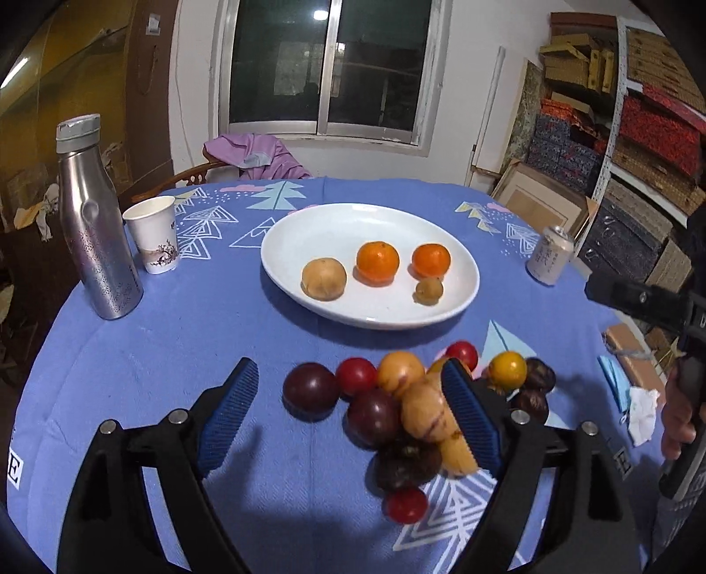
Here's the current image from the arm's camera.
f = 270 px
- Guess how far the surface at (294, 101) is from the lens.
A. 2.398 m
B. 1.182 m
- B. 1.182 m
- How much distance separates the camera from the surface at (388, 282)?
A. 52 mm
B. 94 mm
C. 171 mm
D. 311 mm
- D. 311 mm
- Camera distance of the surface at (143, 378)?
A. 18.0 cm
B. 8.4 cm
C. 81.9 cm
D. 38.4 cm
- A. 18.0 cm
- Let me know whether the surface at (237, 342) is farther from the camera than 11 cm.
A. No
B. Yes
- B. Yes
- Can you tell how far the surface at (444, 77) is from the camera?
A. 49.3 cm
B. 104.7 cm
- B. 104.7 cm
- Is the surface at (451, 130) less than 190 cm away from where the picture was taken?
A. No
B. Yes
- B. Yes
